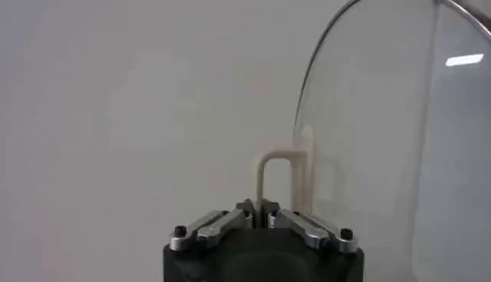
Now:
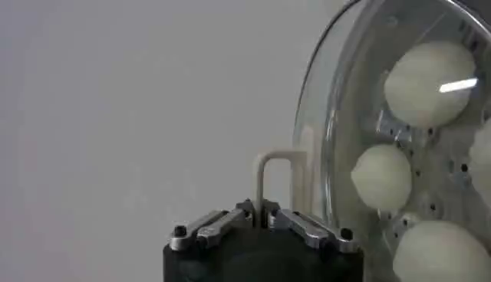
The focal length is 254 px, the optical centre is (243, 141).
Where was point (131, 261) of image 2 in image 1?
[165, 112]
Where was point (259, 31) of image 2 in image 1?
out of view
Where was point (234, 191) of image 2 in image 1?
[265, 32]
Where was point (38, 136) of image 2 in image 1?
out of view
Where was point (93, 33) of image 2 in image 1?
out of view
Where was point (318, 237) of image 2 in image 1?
on the gripper
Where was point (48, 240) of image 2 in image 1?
[88, 94]
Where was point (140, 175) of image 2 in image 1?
[169, 21]
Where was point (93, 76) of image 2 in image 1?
out of view
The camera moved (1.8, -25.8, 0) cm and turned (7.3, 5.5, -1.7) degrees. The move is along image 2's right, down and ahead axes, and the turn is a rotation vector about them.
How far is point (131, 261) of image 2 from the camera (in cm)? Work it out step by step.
Same point in image 1: (165, 112)
Lens distortion: small
Without the rotation = (165, 112) rotated by (-7.3, -5.5, 1.7) degrees = (139, 141)
Parallax in y = 141 − 261 = -120 px
Pixels from centre = 141 − 141 = 0 px
Depth = (focal length × move down − pixels from centre × move ahead) / parallax = (254 × (-25.8) − 0 × 0) / (-120) = (-6553.2 − 0) / (-120) = -6553.2 / (-120) = 54.6 cm
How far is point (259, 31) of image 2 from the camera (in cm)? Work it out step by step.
Same point in image 1: out of view, so can't triangulate
Depth by eye ≈ 52.7 cm
